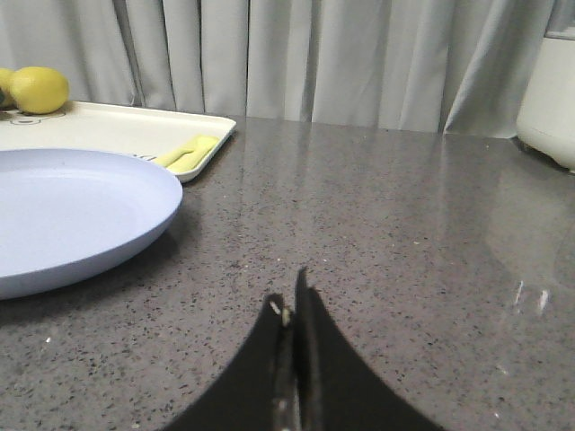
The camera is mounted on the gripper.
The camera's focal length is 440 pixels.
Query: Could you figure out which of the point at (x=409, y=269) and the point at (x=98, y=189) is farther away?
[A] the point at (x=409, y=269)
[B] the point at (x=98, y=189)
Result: B
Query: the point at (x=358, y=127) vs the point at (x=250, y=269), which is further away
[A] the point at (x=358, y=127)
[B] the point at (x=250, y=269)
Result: A
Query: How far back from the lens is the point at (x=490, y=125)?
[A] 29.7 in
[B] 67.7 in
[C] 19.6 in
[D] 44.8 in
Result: A
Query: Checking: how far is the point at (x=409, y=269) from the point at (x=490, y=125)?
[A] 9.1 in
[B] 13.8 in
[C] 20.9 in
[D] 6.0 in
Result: C
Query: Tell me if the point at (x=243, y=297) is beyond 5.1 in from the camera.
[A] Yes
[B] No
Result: A
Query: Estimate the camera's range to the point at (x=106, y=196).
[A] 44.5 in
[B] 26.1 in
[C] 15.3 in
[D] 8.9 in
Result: C
